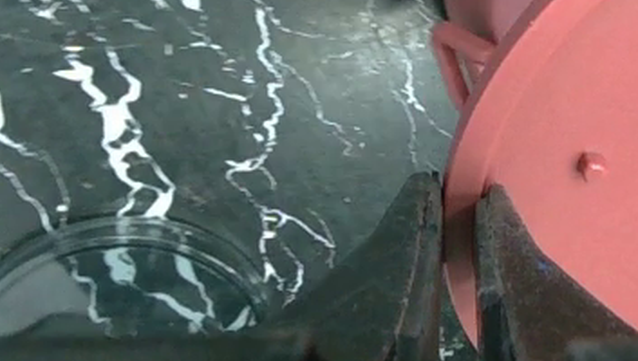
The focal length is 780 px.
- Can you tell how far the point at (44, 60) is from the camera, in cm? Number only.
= 35.1
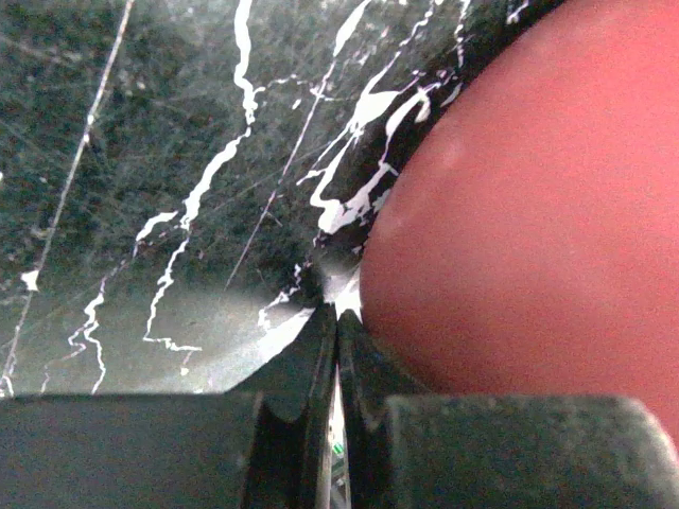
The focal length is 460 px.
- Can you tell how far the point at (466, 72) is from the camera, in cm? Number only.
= 10.0
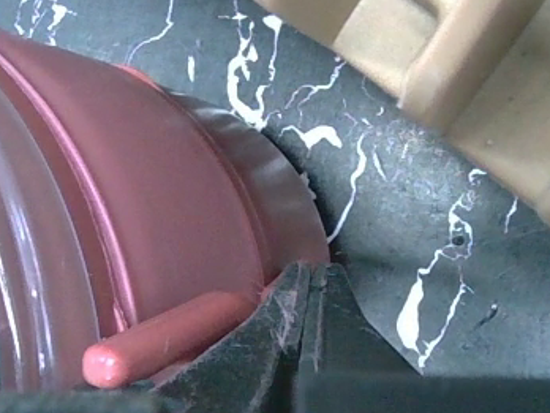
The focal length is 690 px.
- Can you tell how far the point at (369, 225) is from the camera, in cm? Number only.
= 26.3
